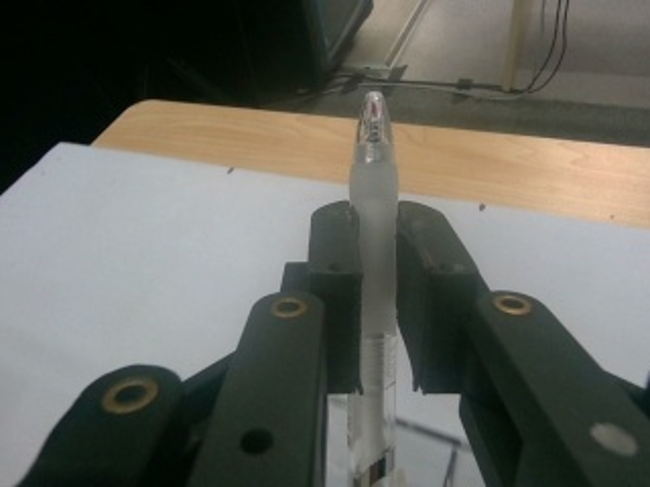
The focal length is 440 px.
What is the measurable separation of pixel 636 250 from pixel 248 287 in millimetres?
238

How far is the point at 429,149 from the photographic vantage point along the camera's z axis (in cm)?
36.8

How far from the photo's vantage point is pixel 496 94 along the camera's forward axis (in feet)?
4.745

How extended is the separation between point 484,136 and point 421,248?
0.314m

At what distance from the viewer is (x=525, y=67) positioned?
5.005 ft

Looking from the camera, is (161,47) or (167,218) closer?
(167,218)

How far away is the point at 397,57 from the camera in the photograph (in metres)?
1.701

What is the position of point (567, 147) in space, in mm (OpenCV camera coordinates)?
(192, -76, 341)

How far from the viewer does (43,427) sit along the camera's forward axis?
255mm

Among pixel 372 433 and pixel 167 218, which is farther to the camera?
pixel 167 218

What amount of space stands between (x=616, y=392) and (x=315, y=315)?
0.142 ft

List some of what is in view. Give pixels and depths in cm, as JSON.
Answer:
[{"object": "translucent pen", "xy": [376, 171], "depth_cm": 10.7}]

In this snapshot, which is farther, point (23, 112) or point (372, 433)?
point (23, 112)

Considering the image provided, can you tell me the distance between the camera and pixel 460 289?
7.9 centimetres

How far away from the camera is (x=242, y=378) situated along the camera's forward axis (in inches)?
2.32

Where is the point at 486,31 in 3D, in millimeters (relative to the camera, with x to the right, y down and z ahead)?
(641, -842, 1717)

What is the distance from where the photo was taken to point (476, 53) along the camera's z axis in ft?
5.347

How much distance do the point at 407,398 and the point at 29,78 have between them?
1.154m
